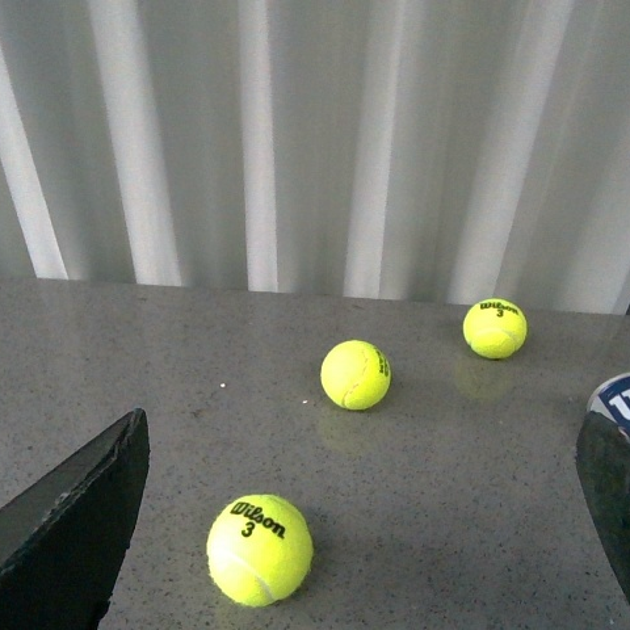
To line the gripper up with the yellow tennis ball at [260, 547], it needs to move 1.6 inches to the left.
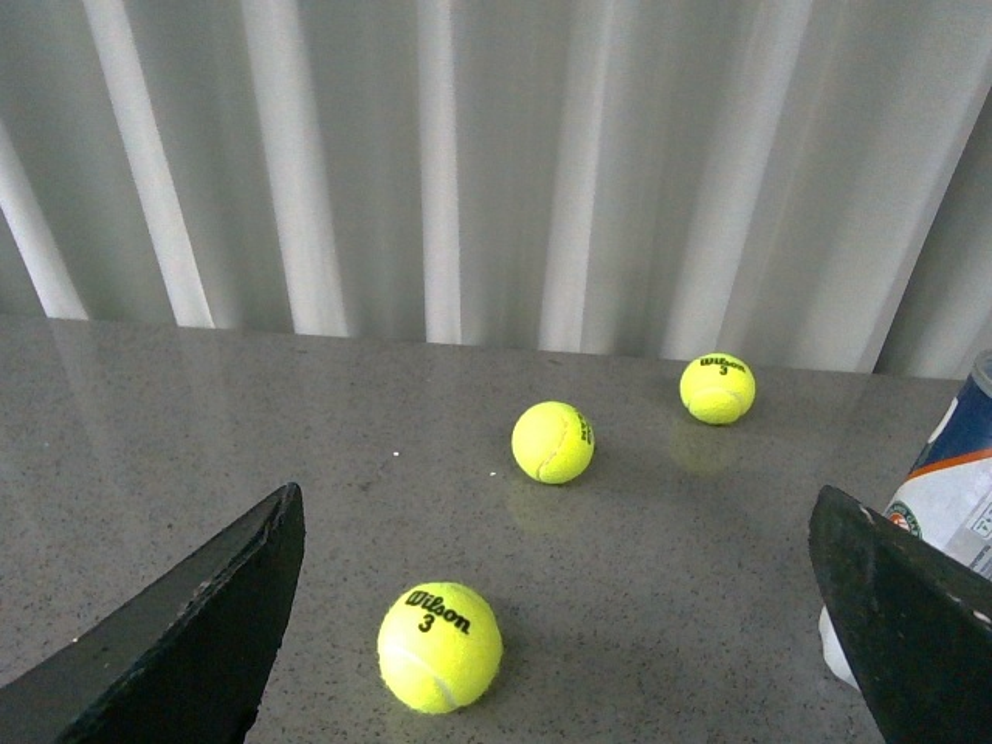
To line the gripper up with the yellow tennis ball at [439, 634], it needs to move 1.5 inches to the left.
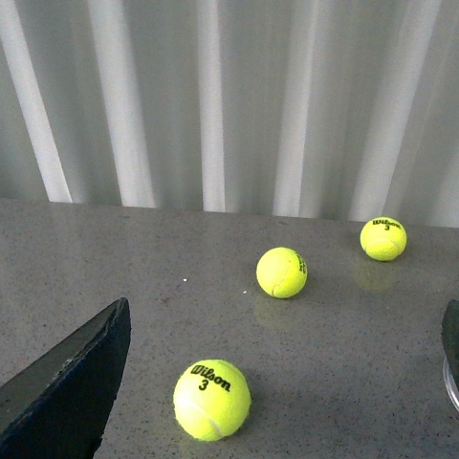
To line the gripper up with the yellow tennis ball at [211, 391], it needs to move 1.6 inches to the left.
